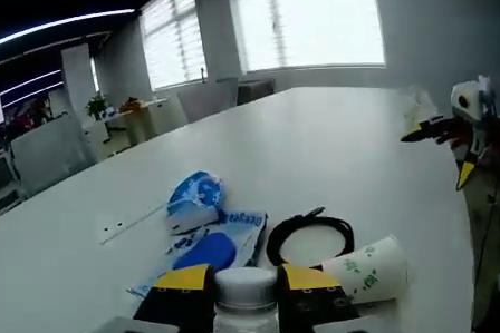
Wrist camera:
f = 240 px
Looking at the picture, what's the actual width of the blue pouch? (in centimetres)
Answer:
It measures about 10.8 centimetres.
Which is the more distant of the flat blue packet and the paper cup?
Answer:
That's the flat blue packet.
